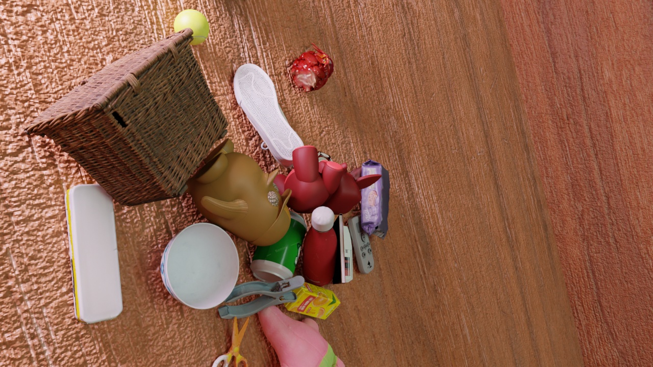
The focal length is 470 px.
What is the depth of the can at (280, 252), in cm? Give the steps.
Opposite edges: (291, 211), (270, 282)
True size across the line of sight ≈ 15.3 cm
Size in pixels = √((291 - 270)² + (282 - 211)²) = 74 px
Depth = focal length × true size / size in pixels = 470 × 15.3 / 74 = 97.2 cm
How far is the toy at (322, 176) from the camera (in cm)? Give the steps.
Opposite edges: (275, 182), (381, 175)
True size across the line of sight ≈ 22.1 cm
Size in pixels = √((381 - 275)² + (182 - 175)²) = 106 px
Depth = focal length × true size / size in pixels = 470 × 22.1 / 106 = 98.0 cm
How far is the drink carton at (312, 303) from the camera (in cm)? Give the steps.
Opposite edges: (293, 291), (339, 304)
True size across the line of sight ≈ 10.5 cm
Size in pixels = √((339 - 293)² + (304 - 291)²) = 48 px
Depth = focal length × true size / size in pixels = 470 × 10.5 / 48 = 102.8 cm
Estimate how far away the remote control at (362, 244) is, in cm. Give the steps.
Opposite edges: (354, 216), (368, 273)
True size across the line of sight ≈ 15.4 cm
Size in pixels = √((368 - 354)² + (273 - 216)²) = 59 px
Depth = focal length × true size / size in pixels = 470 × 15.4 / 59 = 122.7 cm
